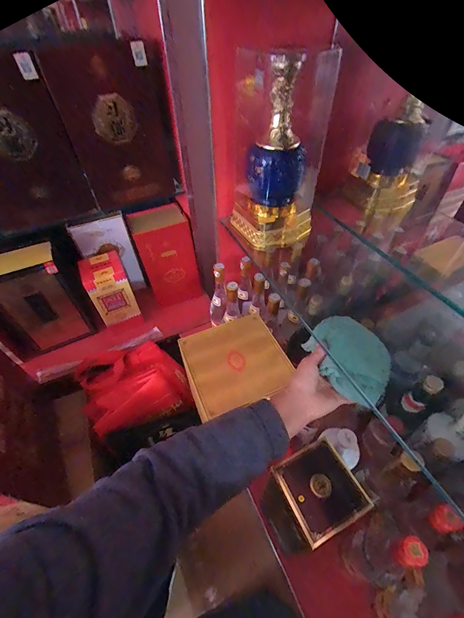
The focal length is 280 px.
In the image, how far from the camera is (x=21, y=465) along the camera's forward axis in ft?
1.864

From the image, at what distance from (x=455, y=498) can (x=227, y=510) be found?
0.441m

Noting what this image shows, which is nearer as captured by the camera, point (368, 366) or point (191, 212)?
point (368, 366)

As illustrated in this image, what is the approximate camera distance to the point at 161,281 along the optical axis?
0.937 m

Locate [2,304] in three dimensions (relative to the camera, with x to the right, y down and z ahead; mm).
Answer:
(-586, -11, 722)

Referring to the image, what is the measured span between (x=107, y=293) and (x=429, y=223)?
4.846 ft

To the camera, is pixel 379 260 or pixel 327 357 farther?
pixel 379 260

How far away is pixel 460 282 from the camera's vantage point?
637mm

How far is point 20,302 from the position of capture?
74.2cm

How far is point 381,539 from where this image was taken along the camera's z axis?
0.493m

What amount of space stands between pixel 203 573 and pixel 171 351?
1.838ft

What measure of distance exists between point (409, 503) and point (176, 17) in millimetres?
986

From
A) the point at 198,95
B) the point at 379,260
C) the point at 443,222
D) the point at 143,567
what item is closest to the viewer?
the point at 143,567

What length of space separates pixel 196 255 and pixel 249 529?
2.449 feet

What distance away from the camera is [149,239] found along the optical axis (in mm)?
842

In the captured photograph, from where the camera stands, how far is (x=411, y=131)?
611mm

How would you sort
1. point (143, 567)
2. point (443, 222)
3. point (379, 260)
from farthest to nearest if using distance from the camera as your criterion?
point (443, 222) > point (379, 260) > point (143, 567)

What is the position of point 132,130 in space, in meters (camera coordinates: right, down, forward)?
(-0.225, -0.404, 0.639)

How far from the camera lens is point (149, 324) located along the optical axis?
1.006m

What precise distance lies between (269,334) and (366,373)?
0.242m

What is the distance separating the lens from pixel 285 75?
0.429m

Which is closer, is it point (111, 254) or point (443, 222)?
point (111, 254)

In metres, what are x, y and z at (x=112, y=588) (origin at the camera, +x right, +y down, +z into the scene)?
(-0.091, 0.214, 0.216)
